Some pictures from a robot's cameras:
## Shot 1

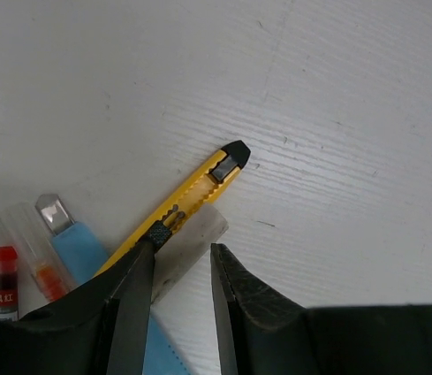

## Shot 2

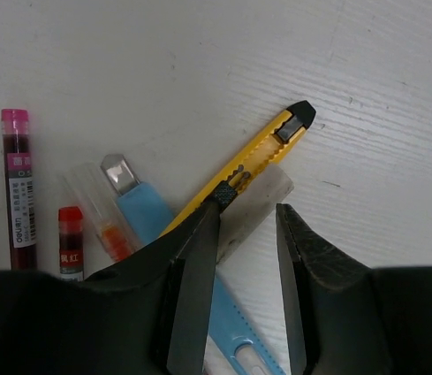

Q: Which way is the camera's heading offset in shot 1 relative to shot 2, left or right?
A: right
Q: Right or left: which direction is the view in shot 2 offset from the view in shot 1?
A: left
